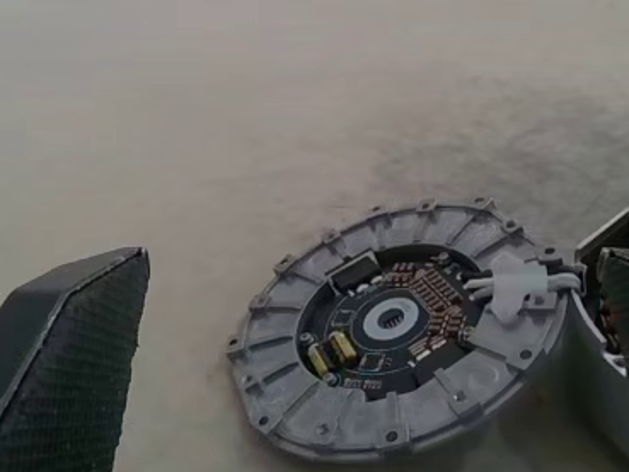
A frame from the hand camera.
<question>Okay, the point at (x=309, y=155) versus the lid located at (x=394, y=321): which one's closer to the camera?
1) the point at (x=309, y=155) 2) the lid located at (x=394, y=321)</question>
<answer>2)</answer>
